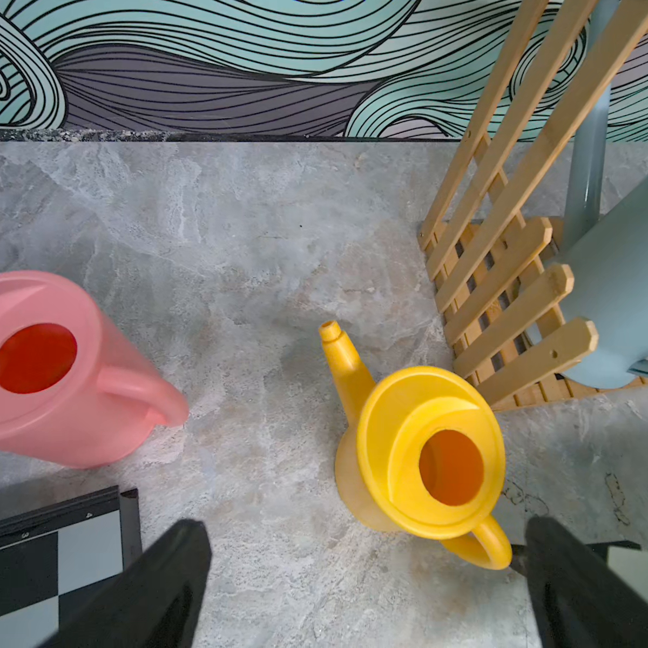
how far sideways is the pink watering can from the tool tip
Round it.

left by 20 centimetres

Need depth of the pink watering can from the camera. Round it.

about 21 centimetres

